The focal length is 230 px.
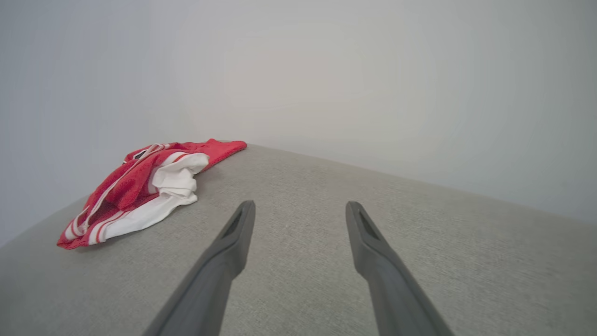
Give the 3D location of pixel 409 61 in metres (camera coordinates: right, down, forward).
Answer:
(0.206, -0.196, 0.418)

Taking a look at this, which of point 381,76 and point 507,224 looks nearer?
point 507,224

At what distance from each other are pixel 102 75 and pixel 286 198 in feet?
2.731

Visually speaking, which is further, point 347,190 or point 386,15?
point 386,15

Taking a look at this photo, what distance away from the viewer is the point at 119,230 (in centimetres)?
28.4

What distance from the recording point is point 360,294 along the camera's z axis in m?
0.195

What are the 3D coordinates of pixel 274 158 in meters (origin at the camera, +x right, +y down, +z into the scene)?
(-0.042, -0.018, 0.439)

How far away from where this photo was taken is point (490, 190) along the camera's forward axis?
0.438 metres

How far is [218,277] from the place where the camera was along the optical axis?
72 millimetres

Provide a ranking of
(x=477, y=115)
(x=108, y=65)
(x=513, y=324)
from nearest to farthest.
(x=513, y=324)
(x=477, y=115)
(x=108, y=65)

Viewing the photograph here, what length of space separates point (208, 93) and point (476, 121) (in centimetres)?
71.4

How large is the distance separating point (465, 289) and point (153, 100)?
93.3 cm

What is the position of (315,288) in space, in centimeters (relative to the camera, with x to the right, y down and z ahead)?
(1.6, 10.6, 20.5)

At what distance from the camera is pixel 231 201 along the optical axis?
12.81 inches

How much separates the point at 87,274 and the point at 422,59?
1.883 feet

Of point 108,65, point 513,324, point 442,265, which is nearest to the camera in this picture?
point 513,324

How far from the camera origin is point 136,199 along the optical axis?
0.338 metres

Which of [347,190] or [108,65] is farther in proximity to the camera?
[108,65]

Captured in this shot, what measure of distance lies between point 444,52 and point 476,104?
10.5cm

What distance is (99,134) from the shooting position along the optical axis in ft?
2.722

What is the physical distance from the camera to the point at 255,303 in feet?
0.654

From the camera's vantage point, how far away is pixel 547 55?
0.315m

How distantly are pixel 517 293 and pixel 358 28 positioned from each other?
455mm
